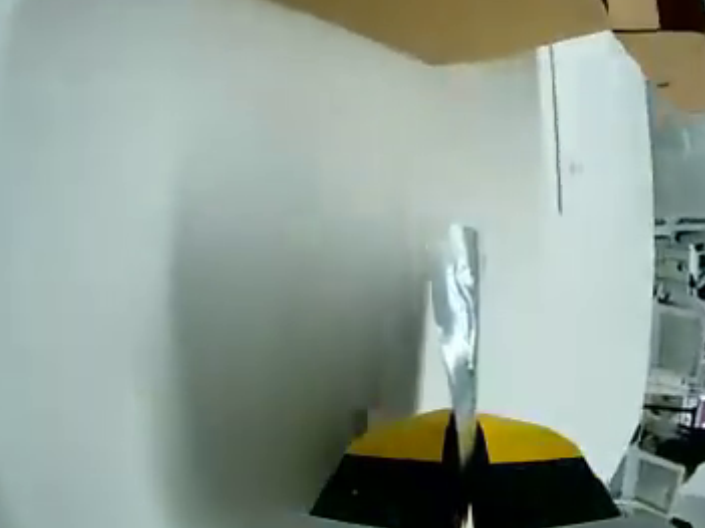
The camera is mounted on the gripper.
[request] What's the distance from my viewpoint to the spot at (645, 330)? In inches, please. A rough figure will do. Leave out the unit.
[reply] 27
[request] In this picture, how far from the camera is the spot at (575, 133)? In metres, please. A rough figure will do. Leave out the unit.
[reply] 0.35
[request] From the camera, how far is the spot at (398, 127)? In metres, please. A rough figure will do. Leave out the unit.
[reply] 0.18
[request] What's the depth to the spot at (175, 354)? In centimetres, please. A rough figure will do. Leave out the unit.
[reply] 12
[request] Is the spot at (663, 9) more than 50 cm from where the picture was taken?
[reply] No.
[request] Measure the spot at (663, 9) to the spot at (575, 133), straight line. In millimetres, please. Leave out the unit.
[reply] 157
